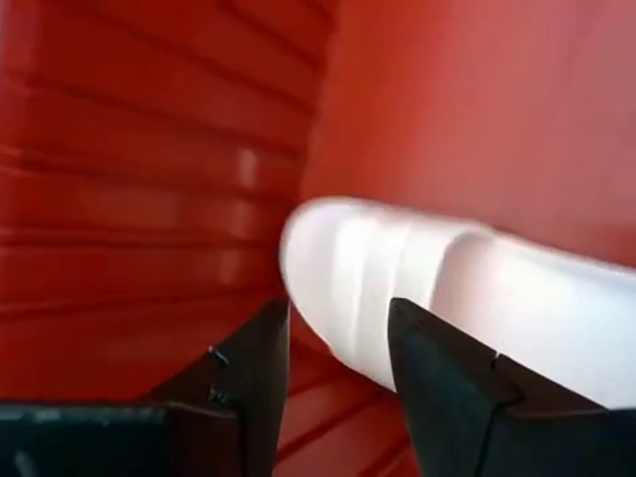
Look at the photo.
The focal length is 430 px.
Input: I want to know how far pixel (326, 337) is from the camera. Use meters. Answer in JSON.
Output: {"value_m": 0.251}
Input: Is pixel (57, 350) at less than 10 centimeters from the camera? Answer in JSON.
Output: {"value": false}
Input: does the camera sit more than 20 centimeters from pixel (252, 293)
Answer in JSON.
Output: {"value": true}
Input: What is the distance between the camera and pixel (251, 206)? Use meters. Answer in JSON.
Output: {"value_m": 0.286}
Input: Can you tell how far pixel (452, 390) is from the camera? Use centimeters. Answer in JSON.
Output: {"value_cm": 7.1}
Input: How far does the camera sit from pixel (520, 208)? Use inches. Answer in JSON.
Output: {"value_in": 9.5}
